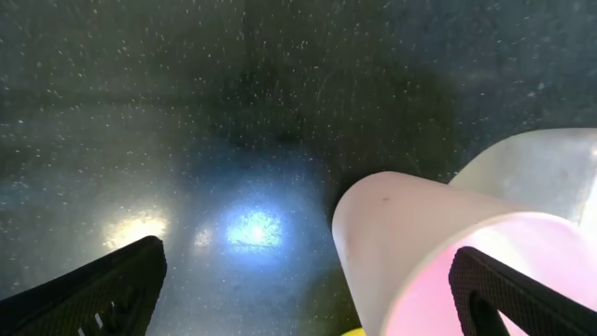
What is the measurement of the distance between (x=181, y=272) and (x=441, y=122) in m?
0.156

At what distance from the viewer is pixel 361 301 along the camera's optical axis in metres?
0.101

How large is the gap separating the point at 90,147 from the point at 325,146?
0.341 ft

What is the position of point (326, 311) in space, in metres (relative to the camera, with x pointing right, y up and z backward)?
(0.020, -0.083, -0.175)

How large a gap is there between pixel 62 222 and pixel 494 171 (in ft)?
0.749

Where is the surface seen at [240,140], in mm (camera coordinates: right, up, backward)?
(-24, 13, -140)

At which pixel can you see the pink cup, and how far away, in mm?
(420,244), 87 mm

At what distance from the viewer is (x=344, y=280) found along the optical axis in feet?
0.565

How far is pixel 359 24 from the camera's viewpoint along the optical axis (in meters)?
0.139

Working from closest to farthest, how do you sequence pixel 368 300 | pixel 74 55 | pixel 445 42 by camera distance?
pixel 368 300 → pixel 74 55 → pixel 445 42

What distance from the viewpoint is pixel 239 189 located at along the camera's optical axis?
14.6 centimetres

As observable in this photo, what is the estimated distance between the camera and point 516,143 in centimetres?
17.7

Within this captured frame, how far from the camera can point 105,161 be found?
0.130 m

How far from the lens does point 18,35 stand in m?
0.111

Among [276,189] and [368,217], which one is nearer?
[368,217]

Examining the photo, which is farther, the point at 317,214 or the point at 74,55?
the point at 317,214

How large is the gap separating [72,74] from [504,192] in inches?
9.21

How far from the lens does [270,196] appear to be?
151mm
